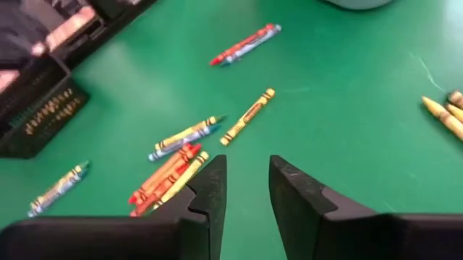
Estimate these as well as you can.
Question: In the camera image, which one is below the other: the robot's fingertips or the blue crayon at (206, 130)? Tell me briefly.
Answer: The robot's fingertips appear below the blue crayon at (206, 130) in the camera image.

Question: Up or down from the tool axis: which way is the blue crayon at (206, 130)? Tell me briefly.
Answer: It's down.

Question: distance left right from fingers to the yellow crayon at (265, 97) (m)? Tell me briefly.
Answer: Something like 0.028 meters right.

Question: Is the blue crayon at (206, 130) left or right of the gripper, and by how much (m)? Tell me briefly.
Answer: 0.036 meters left, roughly.

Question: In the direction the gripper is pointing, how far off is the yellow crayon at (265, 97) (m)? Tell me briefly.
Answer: It's 0.154 meters.

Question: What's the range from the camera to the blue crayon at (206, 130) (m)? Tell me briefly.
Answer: About 0.260 meters from the camera.

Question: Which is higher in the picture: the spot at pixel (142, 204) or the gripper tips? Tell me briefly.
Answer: The gripper tips are higher in the picture.

